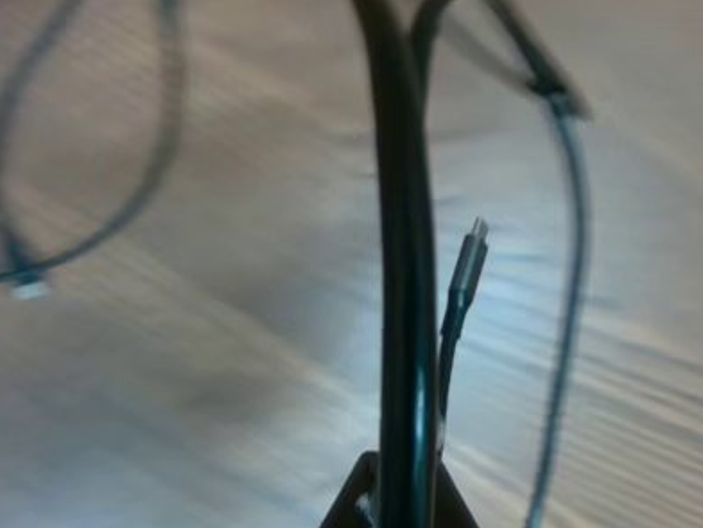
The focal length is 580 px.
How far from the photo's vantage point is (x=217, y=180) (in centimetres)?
32.2

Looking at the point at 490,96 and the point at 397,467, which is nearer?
the point at 397,467

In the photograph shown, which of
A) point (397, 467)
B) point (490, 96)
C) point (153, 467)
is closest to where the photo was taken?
point (397, 467)

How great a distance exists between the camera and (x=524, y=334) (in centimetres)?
33.2

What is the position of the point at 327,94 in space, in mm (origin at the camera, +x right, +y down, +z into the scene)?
(-12, -94, 328)

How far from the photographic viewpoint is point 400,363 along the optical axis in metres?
0.080

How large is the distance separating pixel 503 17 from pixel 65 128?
9.75 inches

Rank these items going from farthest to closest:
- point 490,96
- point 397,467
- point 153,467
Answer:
point 490,96, point 153,467, point 397,467

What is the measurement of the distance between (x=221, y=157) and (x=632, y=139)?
9.51 inches

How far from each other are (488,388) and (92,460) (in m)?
0.216

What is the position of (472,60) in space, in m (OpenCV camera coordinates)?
(0.071, -0.118, 0.335)

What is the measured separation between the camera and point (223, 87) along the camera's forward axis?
0.324 metres

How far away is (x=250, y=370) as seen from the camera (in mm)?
320

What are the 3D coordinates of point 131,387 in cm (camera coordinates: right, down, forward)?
(-11.4, 6.5, 31.5)

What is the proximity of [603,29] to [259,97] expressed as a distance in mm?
210

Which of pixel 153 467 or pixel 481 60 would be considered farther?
pixel 481 60

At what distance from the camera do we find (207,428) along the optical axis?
31.7 cm

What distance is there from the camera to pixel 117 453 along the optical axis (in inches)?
12.35

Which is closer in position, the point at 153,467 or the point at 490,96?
the point at 153,467

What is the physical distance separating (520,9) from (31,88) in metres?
0.270

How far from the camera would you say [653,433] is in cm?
33.6

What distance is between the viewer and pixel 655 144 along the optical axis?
1.124 feet

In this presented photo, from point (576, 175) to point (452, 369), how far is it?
0.137 meters
